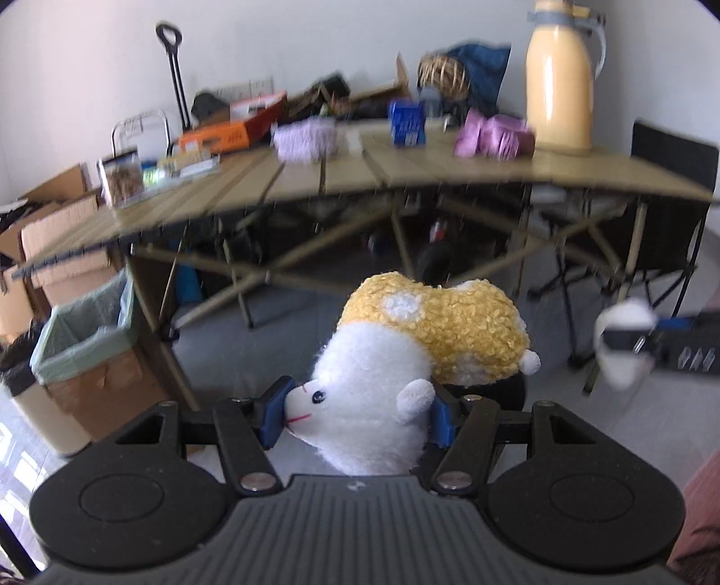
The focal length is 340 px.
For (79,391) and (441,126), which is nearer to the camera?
(79,391)

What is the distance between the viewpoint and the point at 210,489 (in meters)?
0.054

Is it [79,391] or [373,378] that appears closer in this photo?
[373,378]

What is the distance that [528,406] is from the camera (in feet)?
2.069

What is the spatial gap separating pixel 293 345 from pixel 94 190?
1.126 metres

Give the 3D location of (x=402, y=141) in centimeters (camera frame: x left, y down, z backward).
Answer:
(-7.2, -25.9, -50.3)

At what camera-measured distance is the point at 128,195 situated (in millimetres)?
474

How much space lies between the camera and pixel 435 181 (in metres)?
0.291

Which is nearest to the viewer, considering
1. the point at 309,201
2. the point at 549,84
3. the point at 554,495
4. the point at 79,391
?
the point at 554,495

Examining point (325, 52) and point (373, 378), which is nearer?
point (373, 378)

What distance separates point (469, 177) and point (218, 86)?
4.099ft

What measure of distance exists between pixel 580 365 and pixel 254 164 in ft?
2.738

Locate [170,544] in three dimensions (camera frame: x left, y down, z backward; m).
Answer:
(0.030, 0.039, -0.037)

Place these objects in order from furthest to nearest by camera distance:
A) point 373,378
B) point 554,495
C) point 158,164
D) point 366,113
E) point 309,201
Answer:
point 366,113 → point 158,164 → point 309,201 → point 373,378 → point 554,495

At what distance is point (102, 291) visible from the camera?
0.556 m

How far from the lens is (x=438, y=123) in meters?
0.777

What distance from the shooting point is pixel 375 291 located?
16.7 centimetres

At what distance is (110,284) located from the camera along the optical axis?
0.566m

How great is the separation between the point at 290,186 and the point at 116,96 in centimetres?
140.0

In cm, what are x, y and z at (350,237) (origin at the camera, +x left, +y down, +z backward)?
(3.3, -27.2, -143.9)

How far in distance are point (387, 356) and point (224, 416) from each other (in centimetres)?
7.1

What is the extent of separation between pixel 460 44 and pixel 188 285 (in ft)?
4.459

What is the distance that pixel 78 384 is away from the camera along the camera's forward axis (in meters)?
0.388
